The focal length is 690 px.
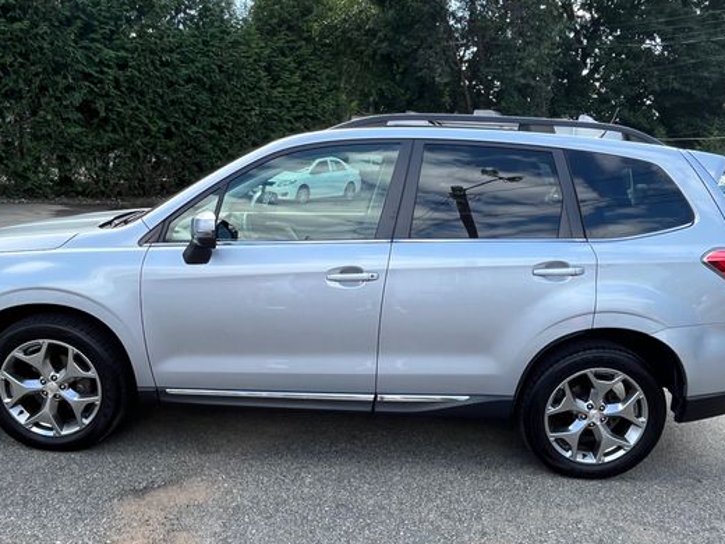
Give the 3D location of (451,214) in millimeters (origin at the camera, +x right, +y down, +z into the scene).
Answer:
(469, -306, 3706)

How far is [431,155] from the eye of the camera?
12.3 feet

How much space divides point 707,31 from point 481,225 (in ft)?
91.3

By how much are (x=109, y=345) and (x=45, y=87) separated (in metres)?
13.8

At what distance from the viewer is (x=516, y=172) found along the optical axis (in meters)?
3.76

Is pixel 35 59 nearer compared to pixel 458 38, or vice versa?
pixel 35 59

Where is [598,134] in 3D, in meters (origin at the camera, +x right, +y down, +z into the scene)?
(1.35, -0.78, 4.03)

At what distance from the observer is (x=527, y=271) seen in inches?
141

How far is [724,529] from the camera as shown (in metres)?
3.32

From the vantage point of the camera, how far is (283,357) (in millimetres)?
3635

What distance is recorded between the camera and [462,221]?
12.1 feet

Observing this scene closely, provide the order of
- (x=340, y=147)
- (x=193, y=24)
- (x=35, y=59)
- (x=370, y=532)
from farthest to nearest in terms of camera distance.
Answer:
(x=193, y=24), (x=35, y=59), (x=340, y=147), (x=370, y=532)

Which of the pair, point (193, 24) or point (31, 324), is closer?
point (31, 324)

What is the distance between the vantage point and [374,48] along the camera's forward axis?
71.8 ft

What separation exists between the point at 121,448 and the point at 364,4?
1994cm

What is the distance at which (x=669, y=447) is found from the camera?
13.9ft

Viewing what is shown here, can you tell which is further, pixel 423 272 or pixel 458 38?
pixel 458 38

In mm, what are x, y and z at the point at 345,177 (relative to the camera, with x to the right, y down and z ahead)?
(-96, -510, 3780)

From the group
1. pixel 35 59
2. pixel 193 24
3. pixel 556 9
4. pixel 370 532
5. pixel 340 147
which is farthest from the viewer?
pixel 556 9

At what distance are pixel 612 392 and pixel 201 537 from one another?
2.21 metres

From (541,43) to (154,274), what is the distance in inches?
772

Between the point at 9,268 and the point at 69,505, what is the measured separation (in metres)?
1.30

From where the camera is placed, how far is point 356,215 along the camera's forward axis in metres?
3.70
